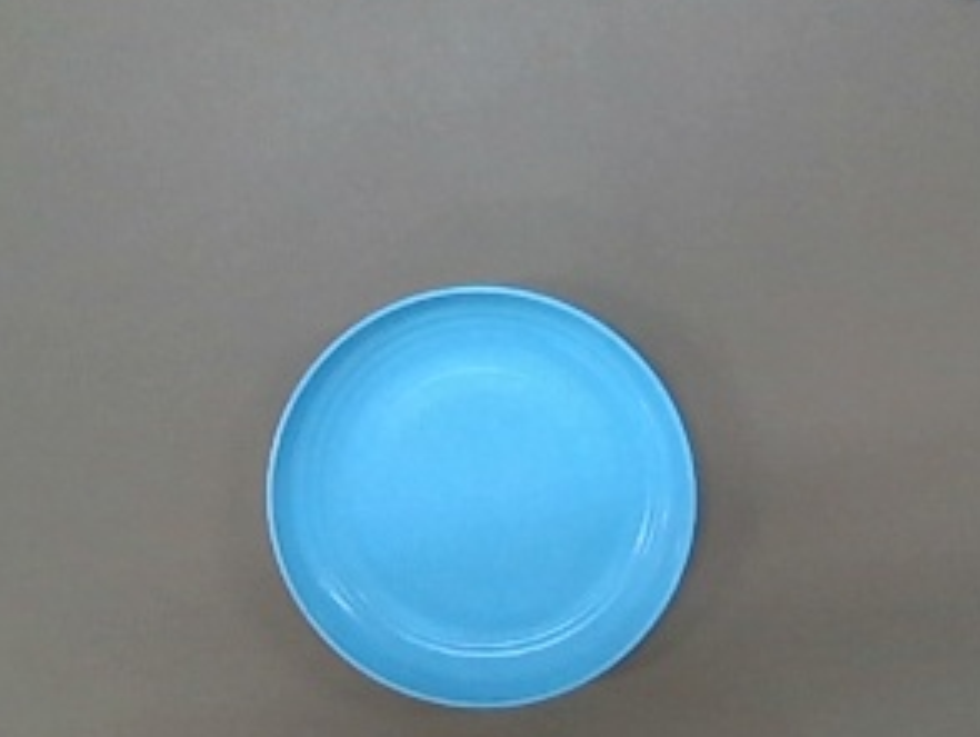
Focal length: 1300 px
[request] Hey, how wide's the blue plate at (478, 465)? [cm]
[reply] roughly 19.7 cm
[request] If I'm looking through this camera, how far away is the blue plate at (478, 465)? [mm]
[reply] roughly 611 mm
